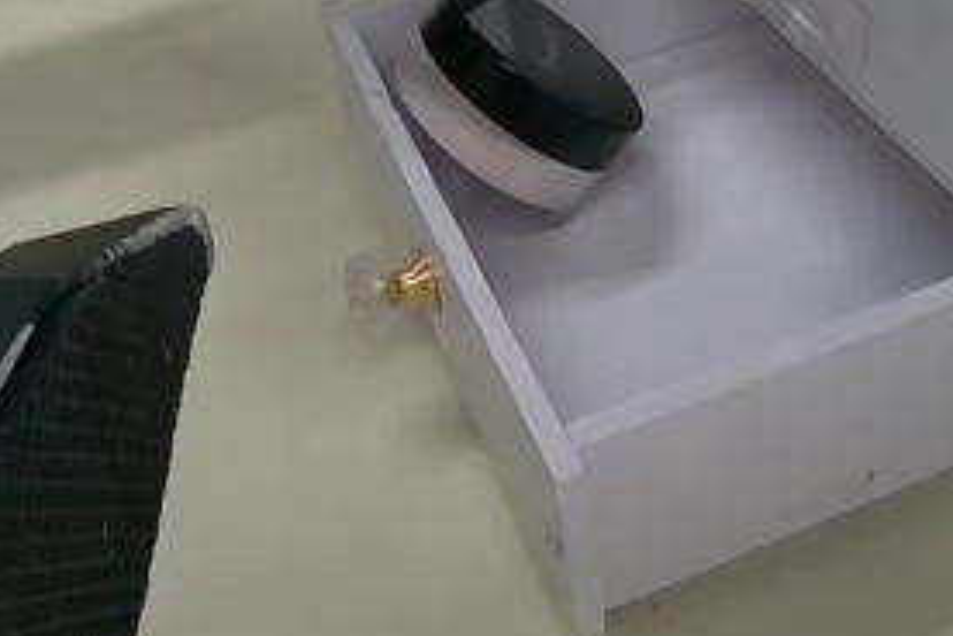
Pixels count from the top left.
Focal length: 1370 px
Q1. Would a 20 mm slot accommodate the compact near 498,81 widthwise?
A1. no

